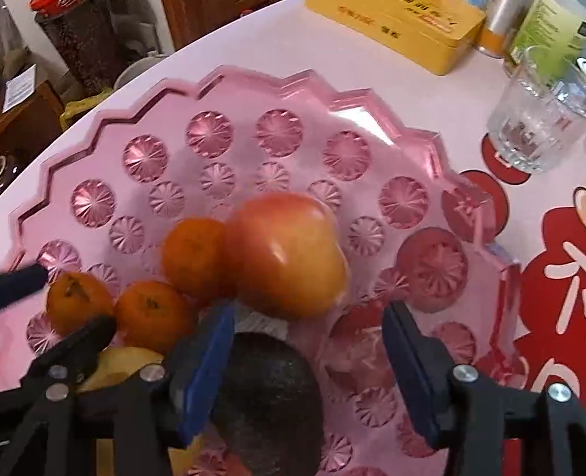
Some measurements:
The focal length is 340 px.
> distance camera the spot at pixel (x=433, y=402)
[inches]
about 2.8 inches
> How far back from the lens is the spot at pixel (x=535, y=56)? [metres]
about 0.232 metres
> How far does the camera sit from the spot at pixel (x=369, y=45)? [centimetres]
about 29.4 centimetres
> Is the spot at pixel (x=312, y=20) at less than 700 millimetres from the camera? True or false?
true
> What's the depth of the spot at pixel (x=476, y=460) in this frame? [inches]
about 2.0 inches
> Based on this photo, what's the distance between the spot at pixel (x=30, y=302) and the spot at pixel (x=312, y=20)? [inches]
about 14.1 inches
